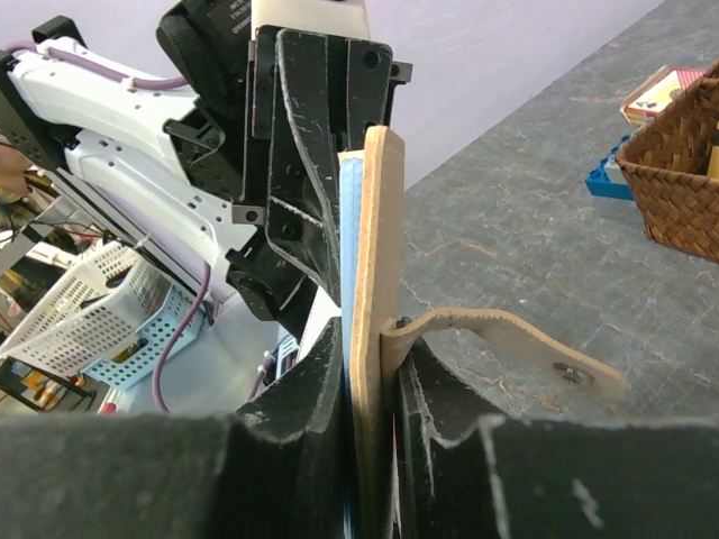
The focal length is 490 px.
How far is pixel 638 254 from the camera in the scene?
14.64 inches

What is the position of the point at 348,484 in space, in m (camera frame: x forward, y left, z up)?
(0.100, 0.002, -0.044)

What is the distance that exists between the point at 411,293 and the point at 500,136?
291 mm

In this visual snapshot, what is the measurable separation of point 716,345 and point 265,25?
0.31 meters

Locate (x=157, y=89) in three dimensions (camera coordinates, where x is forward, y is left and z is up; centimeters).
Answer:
(39.1, 16.0, 14.3)

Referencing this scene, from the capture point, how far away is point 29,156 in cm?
49.8

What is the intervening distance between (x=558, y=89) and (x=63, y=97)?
0.59 m

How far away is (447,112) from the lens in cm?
77.4

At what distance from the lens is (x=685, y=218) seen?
0.32 metres

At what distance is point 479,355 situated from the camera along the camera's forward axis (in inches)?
15.95

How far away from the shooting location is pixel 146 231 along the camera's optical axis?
823mm

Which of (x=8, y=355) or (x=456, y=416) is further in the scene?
(x=8, y=355)

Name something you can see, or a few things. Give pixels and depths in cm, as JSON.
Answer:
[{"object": "beige panel", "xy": [381, 224], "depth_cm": 10.0}]

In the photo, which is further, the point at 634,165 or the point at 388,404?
the point at 634,165

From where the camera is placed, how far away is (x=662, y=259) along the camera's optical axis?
354 millimetres

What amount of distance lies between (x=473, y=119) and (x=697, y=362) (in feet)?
1.91

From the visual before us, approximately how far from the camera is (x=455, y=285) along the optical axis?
0.50 meters

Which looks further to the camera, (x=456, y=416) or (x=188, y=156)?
(x=188, y=156)
